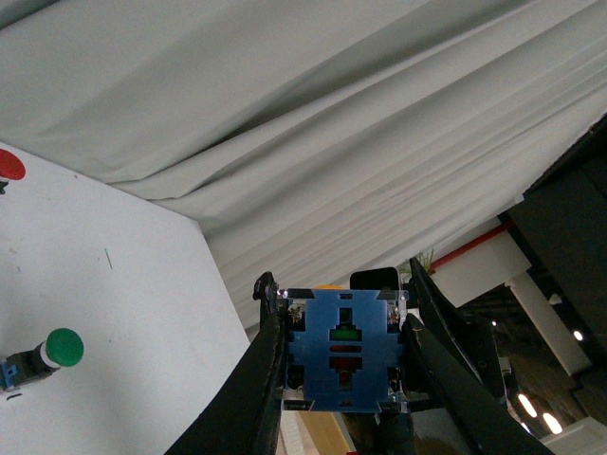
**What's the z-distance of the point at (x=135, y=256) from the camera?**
~66.9 centimetres

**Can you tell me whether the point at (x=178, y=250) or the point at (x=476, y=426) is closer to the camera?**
The point at (x=476, y=426)

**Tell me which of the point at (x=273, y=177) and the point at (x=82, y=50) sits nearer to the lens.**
The point at (x=82, y=50)

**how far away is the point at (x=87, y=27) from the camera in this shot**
~39.4 centimetres

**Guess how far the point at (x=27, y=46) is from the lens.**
~38.9 centimetres

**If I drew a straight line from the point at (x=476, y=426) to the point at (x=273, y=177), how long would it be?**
~85.0 centimetres

